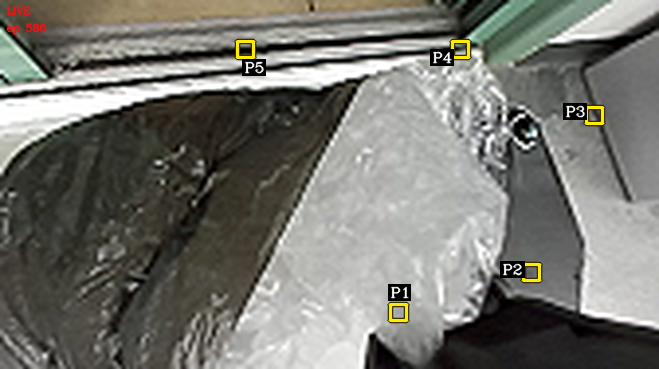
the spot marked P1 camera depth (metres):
0.133
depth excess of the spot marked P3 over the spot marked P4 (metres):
0.166
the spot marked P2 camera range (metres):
0.528
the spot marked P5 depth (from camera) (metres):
0.755
